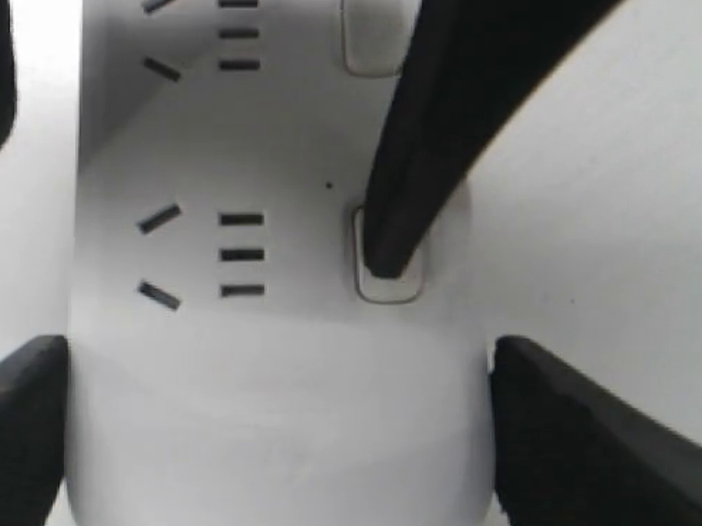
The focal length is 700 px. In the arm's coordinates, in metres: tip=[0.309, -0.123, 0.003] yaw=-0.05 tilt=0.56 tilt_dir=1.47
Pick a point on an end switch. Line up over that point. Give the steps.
End switch: pixel (391, 285)
Where the gripper would land: (287, 415)
Error right in the image: about 0.018 m
Error up in the image: about 0.022 m
Image right, in the arm's axes = (cos(yaw), sin(yaw)) = (cos(-0.05), sin(-0.05)) = (0.999, -0.050)
Image up, in the arm's axes = (-sin(yaw), cos(yaw)) = (0.050, 0.999)
Move = error right * image right + error up * image up = 0.018 * (0.999, -0.050) + 0.022 * (0.050, 0.999) = (0.019, 0.021) m
New position = tip + move = (0.309, -0.123) + (0.019, 0.021) = (0.328, -0.102) m
Length of the move = sqrt(0.019^2 + 0.021^2) = 0.028 m
Lined up before moving (within 0.02 m)? 0.028 >= 0.02, so no
